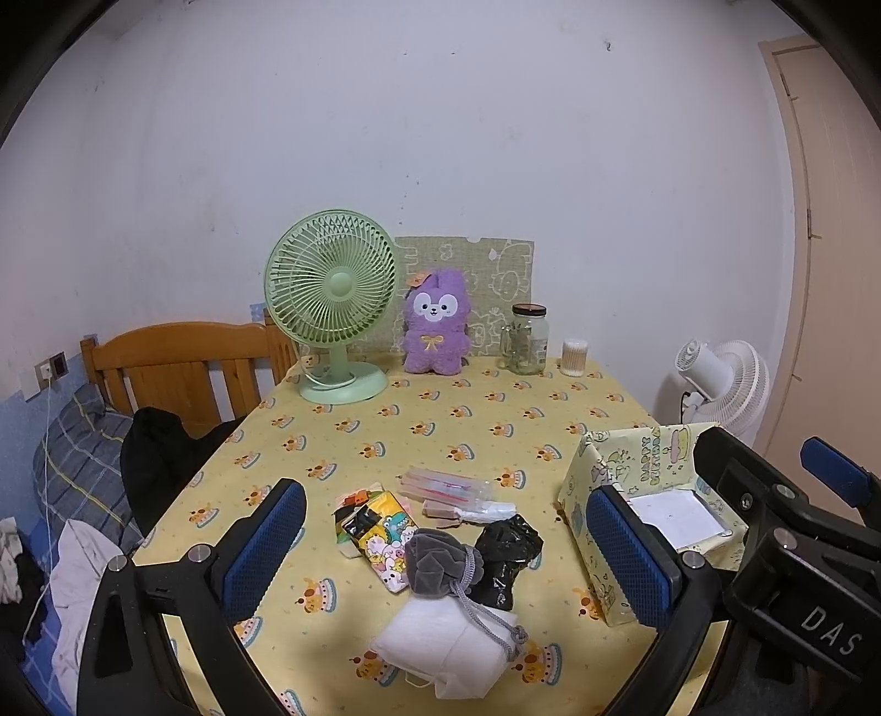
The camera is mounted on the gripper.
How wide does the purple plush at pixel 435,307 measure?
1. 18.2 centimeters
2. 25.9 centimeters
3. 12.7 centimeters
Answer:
3
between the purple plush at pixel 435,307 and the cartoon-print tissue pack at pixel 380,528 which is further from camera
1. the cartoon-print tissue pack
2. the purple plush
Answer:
2
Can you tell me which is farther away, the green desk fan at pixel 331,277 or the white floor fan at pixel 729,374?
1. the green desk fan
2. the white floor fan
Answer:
2
